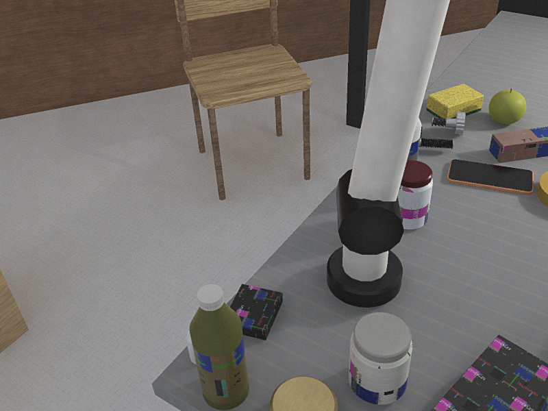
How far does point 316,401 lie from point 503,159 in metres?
0.677

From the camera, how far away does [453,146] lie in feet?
3.918

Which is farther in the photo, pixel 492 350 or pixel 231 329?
pixel 492 350

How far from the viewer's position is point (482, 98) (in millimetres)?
1313

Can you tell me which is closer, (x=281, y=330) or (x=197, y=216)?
(x=281, y=330)

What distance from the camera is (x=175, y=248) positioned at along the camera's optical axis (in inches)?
88.97

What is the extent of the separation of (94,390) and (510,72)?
1466 millimetres

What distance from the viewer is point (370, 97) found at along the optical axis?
2.377 feet

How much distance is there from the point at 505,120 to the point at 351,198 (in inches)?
24.00

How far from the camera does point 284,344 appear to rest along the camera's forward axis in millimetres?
853

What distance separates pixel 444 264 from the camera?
3.160 feet

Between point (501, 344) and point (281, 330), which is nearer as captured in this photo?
point (501, 344)

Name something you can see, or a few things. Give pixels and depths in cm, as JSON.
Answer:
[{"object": "bolt", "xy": [452, 122], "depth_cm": 124.5}, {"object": "jar", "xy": [379, 357], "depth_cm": 70.9}, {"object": "sponge", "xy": [455, 101], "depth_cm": 129.3}, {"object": "phone", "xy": [491, 177], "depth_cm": 112.6}]

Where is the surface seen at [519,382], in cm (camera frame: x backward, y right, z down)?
(-73.9, 30.6, 22.1)

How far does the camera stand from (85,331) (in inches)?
77.26

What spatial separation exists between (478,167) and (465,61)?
492 mm

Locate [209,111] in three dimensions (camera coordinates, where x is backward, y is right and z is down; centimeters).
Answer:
(-221.8, -24.2, -35.0)

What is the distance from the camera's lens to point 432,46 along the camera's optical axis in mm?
667
